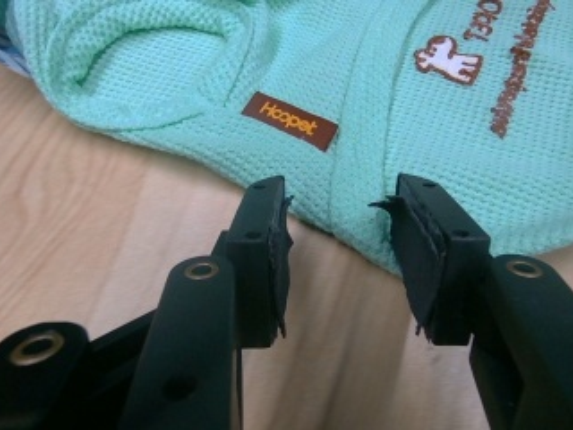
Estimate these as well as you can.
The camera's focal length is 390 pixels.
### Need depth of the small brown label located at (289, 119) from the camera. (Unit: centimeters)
Looks like 12.0 cm.

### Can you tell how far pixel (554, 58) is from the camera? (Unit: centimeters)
About 13.2 cm.

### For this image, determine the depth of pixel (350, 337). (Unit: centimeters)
Roughly 10.0 cm.

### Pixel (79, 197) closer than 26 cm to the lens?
yes

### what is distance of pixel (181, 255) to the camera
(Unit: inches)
It's 4.5 in away.

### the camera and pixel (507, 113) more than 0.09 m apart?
yes

